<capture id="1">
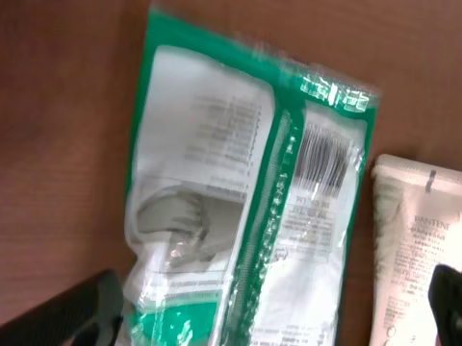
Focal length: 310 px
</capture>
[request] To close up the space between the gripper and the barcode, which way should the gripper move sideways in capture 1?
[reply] right
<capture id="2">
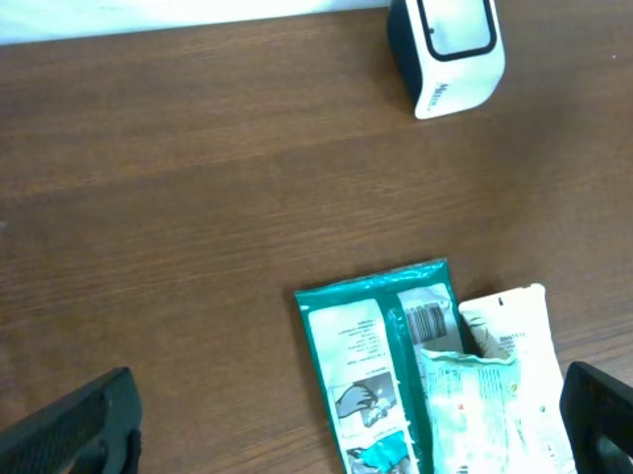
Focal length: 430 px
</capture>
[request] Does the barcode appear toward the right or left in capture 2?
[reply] right
